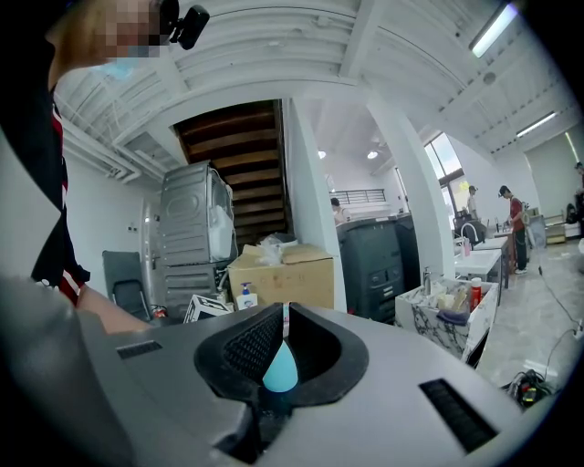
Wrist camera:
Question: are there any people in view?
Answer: Yes, several

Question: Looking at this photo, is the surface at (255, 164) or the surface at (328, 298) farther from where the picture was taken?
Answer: The surface at (255, 164).

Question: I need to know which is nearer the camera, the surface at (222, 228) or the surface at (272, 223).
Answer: The surface at (222, 228), I think.

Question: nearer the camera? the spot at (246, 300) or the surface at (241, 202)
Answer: The closer one is the spot at (246, 300).

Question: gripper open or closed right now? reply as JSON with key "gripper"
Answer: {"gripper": "open"}

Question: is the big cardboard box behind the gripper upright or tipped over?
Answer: Upright

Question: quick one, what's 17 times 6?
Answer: 17 times 6 is 102.

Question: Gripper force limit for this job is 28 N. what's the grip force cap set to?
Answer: The gripper force limit is 28 N.

